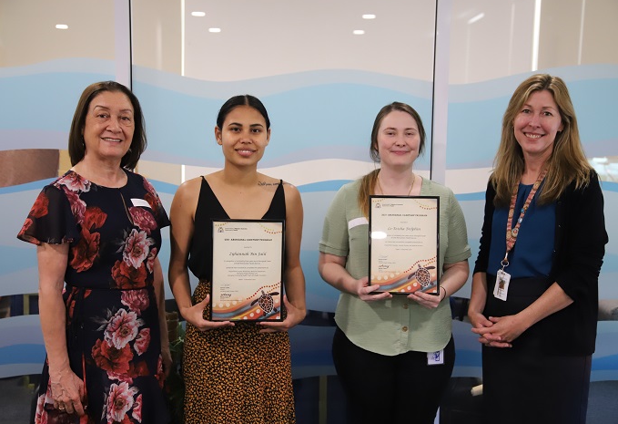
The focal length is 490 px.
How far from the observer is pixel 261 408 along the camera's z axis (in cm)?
199

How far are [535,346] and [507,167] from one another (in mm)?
765

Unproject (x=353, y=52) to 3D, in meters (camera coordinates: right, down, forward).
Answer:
(0.27, -0.95, 2.92)

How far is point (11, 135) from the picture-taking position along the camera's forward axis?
2.87 metres

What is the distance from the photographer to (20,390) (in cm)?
300

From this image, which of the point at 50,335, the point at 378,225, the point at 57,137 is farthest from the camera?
the point at 57,137

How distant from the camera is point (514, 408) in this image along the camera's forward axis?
6.89 feet

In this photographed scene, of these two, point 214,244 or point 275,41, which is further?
point 275,41

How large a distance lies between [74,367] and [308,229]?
154 centimetres

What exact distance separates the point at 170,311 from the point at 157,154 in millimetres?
946

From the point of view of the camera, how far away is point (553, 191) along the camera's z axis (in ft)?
6.48

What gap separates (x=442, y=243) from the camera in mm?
2264

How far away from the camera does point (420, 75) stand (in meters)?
2.95

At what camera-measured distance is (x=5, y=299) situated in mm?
2934

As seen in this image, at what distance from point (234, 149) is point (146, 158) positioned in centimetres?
113

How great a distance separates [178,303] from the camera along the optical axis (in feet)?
6.78

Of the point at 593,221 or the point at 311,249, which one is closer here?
the point at 593,221

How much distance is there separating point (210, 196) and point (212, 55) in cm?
122

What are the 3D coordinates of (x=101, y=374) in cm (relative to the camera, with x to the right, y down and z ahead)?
(-77, 60, 182)

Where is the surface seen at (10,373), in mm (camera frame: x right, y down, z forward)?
(-1809, 976, 2975)

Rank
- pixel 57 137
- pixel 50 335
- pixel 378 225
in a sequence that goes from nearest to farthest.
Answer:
1. pixel 50 335
2. pixel 378 225
3. pixel 57 137

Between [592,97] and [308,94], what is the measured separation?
1.71 m

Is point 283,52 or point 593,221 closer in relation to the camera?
point 593,221
